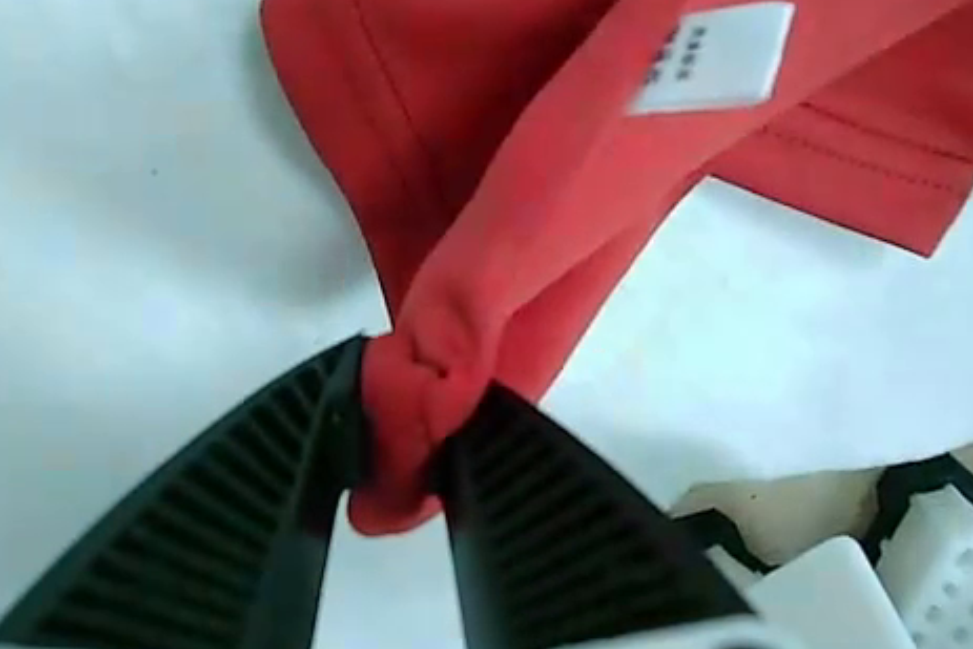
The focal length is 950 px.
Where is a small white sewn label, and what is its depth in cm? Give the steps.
Position in the image: (719, 61)
Opposite edges: (708, 10), (715, 109)
Size in the image = sqrt((715 - 708)**2 + (109 - 10)**2) = 99 px
True size ~ 1.4 cm
Depth = focal length * true size / size in the image = 950 * 1.4 / 99 = 13.4 cm
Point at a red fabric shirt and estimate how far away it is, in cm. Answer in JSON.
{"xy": [467, 36], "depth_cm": 14.7}
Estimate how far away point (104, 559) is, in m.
0.089
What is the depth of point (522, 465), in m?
0.107
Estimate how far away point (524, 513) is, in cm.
9.8
